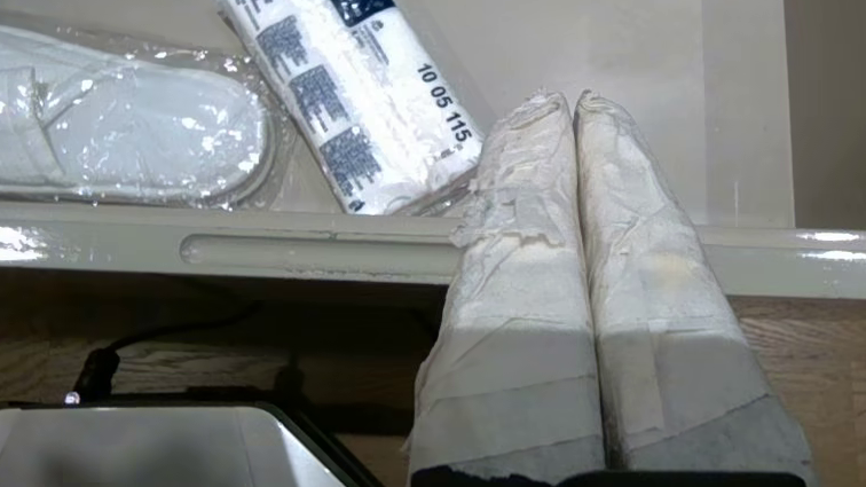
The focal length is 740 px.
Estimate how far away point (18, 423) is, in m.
0.601
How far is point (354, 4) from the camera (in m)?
0.497
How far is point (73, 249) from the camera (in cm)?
29.3
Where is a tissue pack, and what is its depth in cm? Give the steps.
Location: (354, 71)
Edge pixels: (296, 119), (420, 41)
Span in the image = √((420 − 296)² + (119 − 41)²) = 146 px
Actual span ≈ 9.5 cm
Depth = focal length × actual span / span in the image = 740 × 9.5 / 146 = 48.2 cm
